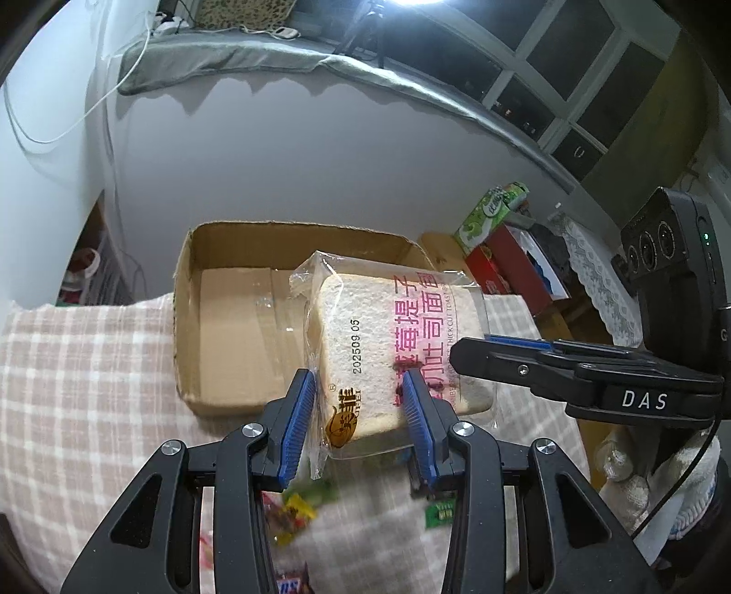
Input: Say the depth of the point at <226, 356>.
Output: approx. 23.2 cm
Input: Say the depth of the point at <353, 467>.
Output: approx. 22.4 cm
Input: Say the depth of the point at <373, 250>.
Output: approx. 33.5 cm
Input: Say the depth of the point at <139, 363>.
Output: approx. 19.5 cm
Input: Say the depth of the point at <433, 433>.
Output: approx. 7.7 cm
